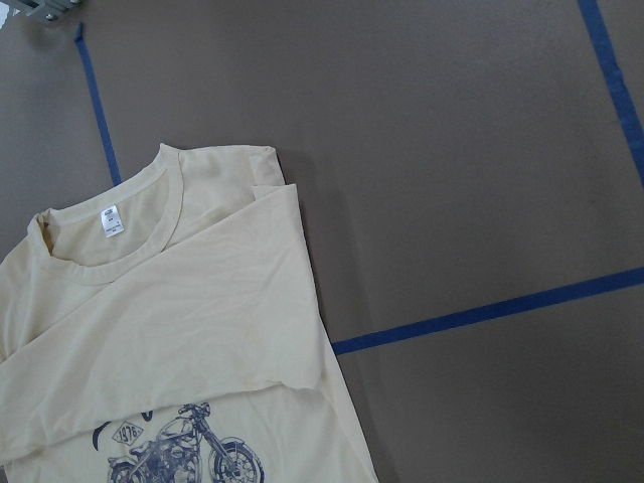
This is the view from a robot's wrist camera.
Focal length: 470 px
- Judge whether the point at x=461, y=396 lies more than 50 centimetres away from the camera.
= Nope.
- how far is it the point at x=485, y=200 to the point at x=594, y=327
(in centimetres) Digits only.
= 10.6
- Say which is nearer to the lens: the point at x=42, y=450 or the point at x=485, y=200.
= point at x=485, y=200
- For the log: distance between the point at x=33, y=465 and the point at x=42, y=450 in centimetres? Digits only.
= 2.2
